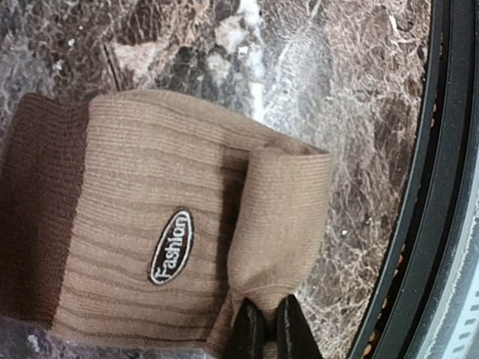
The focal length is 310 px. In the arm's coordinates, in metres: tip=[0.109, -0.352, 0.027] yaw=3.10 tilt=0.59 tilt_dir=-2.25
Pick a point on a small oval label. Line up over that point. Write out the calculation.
Small oval label: pixel (175, 243)
Where the gripper would land: (254, 290)
Error right in the picture ~ -0.028 m
Error up in the picture ~ 0.024 m
Picture right, in the arm's axes = (cos(yaw), sin(yaw)) = (cos(3.10), sin(3.10)) = (-0.999, 0.042)
Picture up, in the arm's axes = (-sin(yaw), cos(yaw)) = (-0.042, -0.999)
Move = error right * picture right + error up * picture up = -0.028 * (-0.999, 0.042) + 0.024 * (-0.042, -0.999) = (0.027, -0.025) m
Target = tip + move = (0.109, -0.352) + (0.027, -0.025) = (0.136, -0.377) m
Length of the move = sqrt(0.027**2 + (-0.025)**2) = 0.037 m
Lined up before the move (within 0.02 m)? 0.037 >= 0.02, so no
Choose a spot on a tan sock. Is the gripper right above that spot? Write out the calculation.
Tan sock: pixel (115, 206)
Where the gripper would land: (254, 290)
Error right in the picture ~ -0.046 m
Error up in the picture ~ 0.037 m
Picture right, in the arm's axes = (cos(yaw), sin(yaw)) = (cos(3.10), sin(3.10)) = (-0.999, 0.042)
Picture up, in the arm's axes = (-sin(yaw), cos(yaw)) = (-0.042, -0.999)
Move = error right * picture right + error up * picture up = -0.046 * (-0.999, 0.042) + 0.037 * (-0.042, -0.999) = (0.044, -0.039) m
Target = tip + move = (0.109, -0.352) + (0.044, -0.039) = (0.153, -0.391) m
Length of the move = sqrt(0.044**2 + (-0.039)**2) = 0.059 m
Lined up (within 0.02 m)? 0.059 >= 0.02, so no
